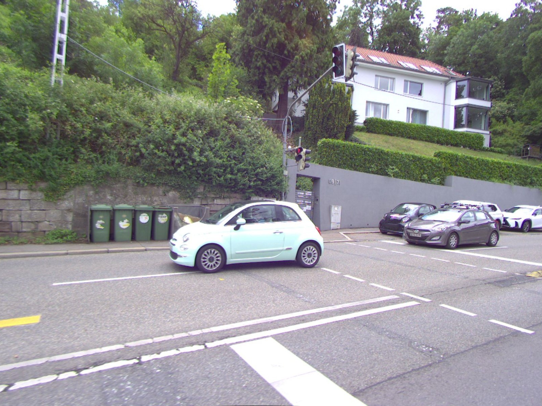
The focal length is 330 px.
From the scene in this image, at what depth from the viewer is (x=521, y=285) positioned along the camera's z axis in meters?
6.59

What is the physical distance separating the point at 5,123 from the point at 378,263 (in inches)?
408

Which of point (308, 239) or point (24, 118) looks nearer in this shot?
point (308, 239)

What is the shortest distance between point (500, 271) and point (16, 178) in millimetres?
12347

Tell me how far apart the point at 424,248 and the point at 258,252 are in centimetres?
682

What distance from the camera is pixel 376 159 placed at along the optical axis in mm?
19527

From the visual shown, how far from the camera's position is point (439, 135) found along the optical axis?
1299 inches

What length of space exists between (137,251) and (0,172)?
4.21m

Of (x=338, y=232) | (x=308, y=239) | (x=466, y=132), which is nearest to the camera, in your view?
(x=308, y=239)

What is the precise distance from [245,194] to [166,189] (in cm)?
296

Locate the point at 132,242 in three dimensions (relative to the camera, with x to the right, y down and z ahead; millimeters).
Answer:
(-3984, 1086, 9450)

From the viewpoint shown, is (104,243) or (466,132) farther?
(466,132)

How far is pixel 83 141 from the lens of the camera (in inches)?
398

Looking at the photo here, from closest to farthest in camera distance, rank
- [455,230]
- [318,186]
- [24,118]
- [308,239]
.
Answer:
[308,239], [24,118], [455,230], [318,186]

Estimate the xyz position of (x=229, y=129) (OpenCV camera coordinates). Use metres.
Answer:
(-1.67, -2.83, 13.23)

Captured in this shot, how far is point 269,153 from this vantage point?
14732 millimetres

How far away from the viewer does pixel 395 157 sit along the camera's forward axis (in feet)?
66.3

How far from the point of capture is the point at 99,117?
11270 mm

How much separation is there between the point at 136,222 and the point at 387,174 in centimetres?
1467

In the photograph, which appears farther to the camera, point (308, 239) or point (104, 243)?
point (104, 243)

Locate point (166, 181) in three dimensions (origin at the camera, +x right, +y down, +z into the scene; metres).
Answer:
(-3.53, -0.70, 11.14)

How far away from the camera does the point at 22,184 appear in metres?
8.91

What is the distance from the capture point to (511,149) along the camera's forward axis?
3811 centimetres
